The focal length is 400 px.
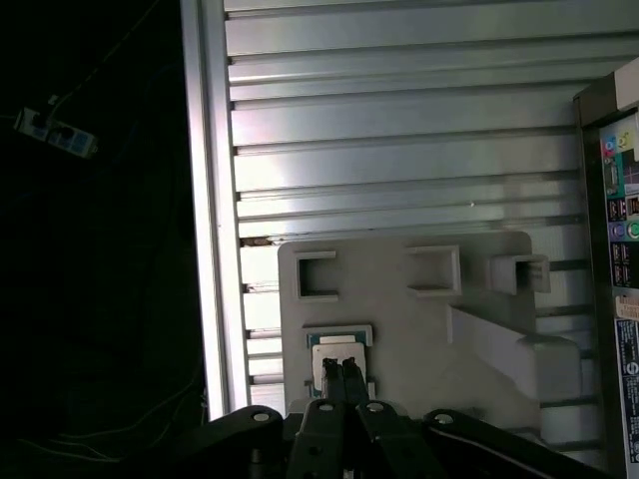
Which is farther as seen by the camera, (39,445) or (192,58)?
(39,445)

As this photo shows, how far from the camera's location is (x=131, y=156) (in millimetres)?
1159

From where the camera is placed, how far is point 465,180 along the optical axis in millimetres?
344

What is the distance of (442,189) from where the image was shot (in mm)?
343

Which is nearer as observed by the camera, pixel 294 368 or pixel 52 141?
pixel 294 368

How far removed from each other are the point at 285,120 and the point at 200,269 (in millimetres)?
149

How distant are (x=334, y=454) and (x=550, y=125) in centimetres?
35.9

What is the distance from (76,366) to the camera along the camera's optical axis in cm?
116.0

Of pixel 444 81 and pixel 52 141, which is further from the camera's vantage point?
pixel 52 141

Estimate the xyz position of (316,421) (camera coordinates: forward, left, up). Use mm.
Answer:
(102, 0, -45)

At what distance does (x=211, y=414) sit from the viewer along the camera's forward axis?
337 millimetres

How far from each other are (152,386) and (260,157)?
1051 mm

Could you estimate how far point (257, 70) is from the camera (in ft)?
1.126

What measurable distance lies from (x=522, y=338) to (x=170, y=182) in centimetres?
112.0

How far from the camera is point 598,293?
326mm

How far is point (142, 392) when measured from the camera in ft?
3.814

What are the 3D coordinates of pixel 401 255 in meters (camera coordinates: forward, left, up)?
(0.336, -0.071, -0.008)

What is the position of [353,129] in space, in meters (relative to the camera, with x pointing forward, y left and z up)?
(0.343, -0.032, 0.102)

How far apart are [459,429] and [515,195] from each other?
0.958 ft

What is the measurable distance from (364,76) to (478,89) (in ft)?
0.328

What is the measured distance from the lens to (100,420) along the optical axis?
45.86 inches
